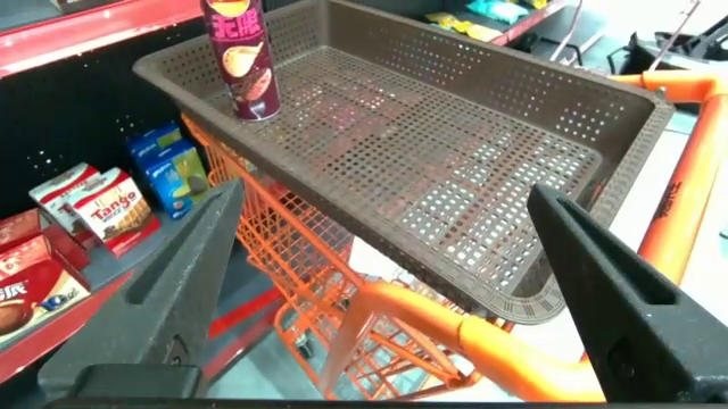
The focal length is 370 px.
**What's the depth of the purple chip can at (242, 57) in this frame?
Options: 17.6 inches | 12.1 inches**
17.6 inches

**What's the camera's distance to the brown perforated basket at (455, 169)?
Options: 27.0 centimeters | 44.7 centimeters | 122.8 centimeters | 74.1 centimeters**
44.7 centimeters

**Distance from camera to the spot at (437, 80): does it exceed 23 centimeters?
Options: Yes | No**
Yes

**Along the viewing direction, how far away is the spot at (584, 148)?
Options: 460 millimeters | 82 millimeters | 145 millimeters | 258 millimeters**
460 millimeters

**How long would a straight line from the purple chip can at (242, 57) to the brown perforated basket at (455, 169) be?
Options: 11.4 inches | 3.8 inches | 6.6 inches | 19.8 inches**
11.4 inches

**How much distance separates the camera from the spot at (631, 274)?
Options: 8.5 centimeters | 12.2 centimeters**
8.5 centimeters

